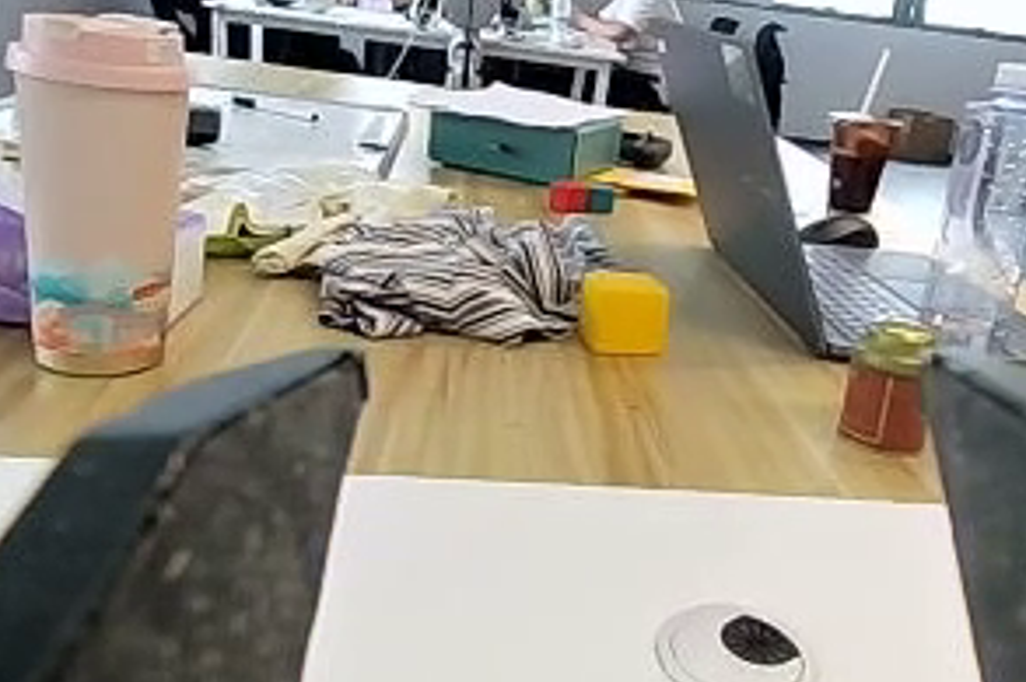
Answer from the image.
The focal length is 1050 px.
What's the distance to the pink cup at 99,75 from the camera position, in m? 0.498 metres.
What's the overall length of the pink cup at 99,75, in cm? close to 17.5 centimetres
